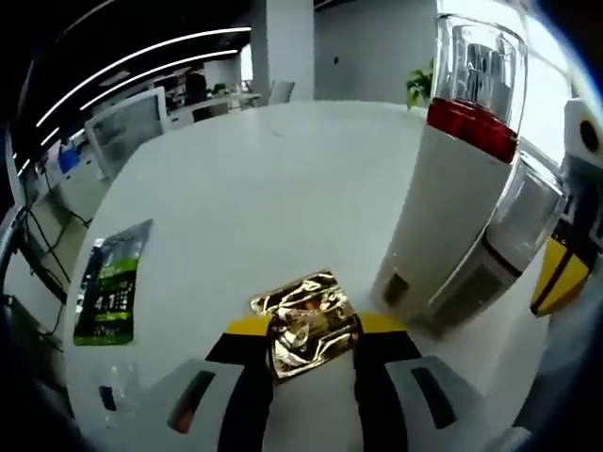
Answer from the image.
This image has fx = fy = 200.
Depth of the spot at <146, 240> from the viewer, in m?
0.176 meters

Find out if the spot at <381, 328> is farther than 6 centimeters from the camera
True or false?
True

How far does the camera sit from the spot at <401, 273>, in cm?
9.4 centimeters

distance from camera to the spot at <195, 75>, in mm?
2565 millimeters

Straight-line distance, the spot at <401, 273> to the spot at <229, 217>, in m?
0.176 meters

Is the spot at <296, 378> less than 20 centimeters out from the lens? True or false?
True

